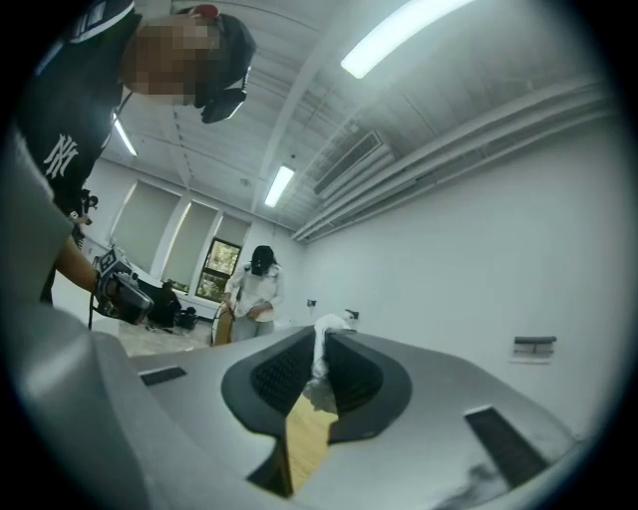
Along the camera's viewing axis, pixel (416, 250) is 52.1 inches out.
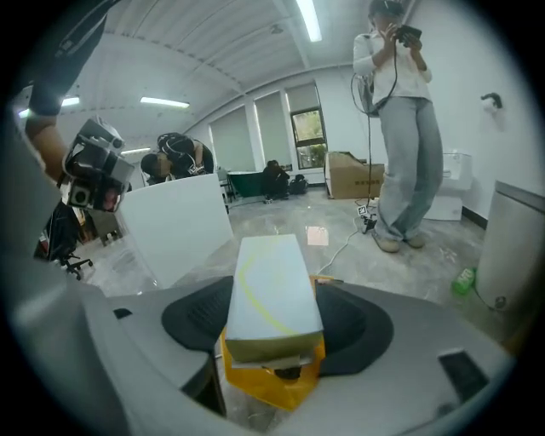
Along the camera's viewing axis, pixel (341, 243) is 30.4 inches out.
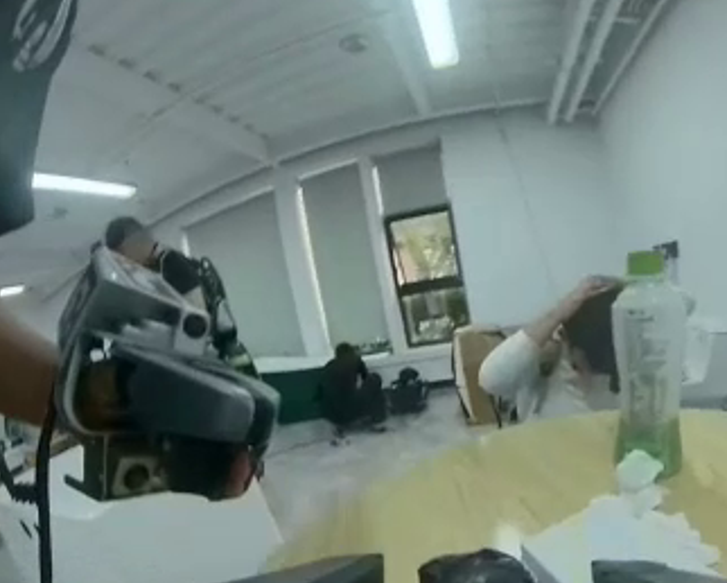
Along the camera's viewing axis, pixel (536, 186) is 115.7 inches out.
